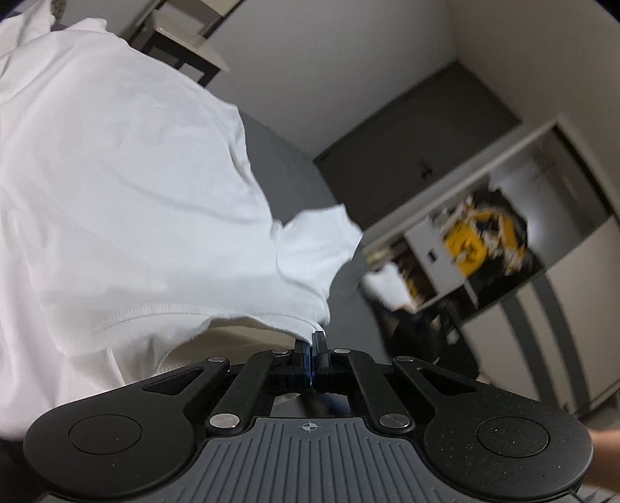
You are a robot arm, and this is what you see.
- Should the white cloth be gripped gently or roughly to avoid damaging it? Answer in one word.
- Gently
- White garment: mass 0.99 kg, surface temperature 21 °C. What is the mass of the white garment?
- 0.99 kg
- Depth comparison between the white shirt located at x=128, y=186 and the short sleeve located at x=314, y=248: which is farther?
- The farther one is the short sleeve.
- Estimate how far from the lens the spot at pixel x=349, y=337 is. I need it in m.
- Estimated at 0.40 m.
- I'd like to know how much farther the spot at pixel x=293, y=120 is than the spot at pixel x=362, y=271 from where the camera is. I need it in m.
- My estimate is 1.59 m.
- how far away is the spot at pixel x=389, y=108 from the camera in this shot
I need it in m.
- About 2.46 m from the camera.
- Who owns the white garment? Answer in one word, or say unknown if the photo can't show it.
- Unknown
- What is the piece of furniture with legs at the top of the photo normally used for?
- It is normally used for sitting on.
